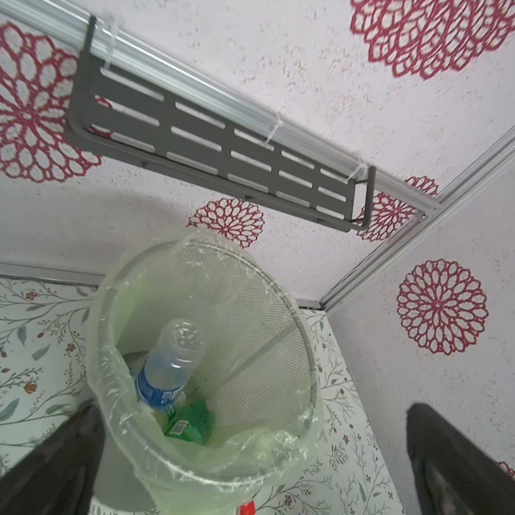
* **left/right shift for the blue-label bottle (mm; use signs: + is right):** -116
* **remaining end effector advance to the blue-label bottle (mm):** 255
